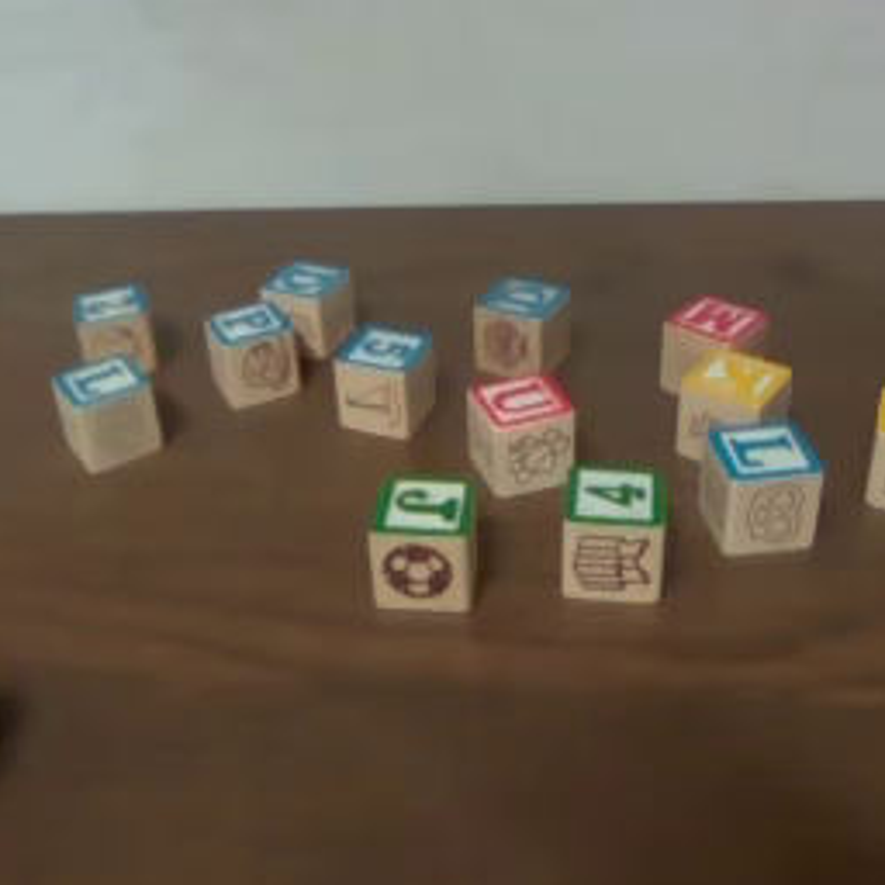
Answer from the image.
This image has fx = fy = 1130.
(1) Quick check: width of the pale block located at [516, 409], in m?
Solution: 0.036 m
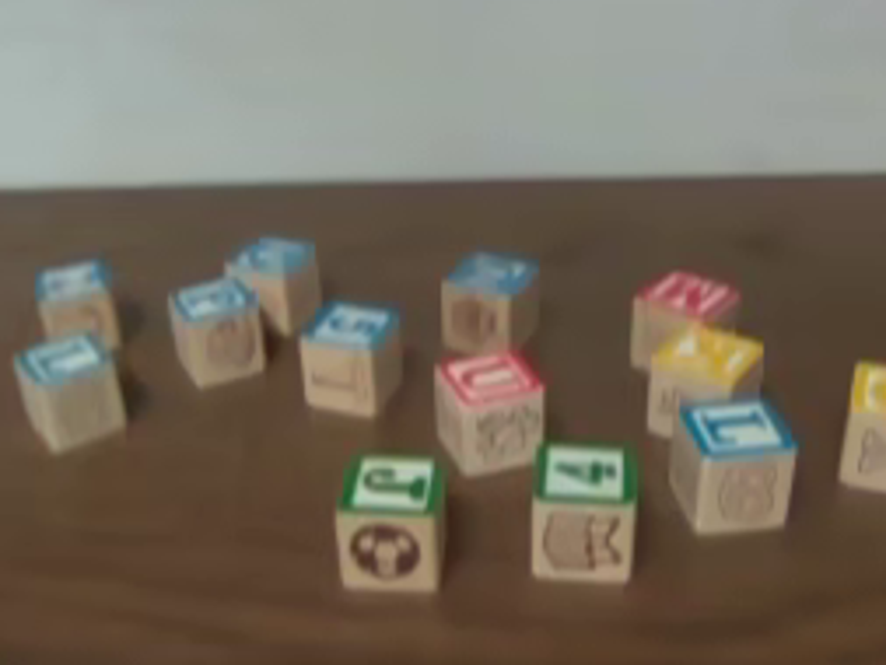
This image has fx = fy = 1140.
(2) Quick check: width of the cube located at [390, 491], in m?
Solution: 0.031 m
